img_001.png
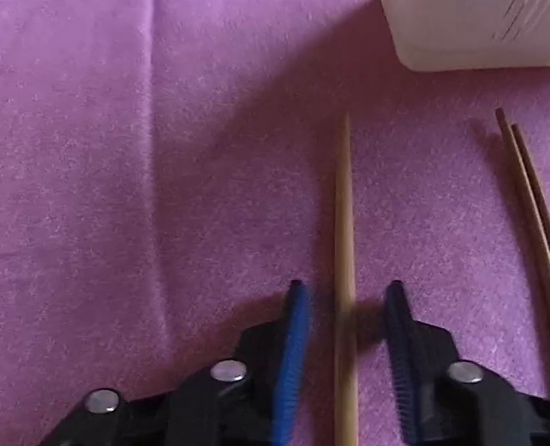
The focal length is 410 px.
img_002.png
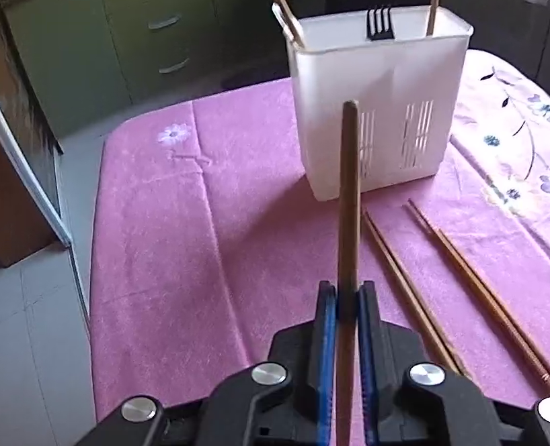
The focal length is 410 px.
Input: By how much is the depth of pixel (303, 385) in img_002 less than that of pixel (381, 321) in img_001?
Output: 1.7 inches
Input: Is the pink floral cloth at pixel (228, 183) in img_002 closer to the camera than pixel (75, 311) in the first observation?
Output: no
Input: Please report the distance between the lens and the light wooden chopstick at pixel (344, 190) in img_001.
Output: 5.4 inches
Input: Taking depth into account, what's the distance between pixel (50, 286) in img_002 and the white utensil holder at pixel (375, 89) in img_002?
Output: 52.6 inches
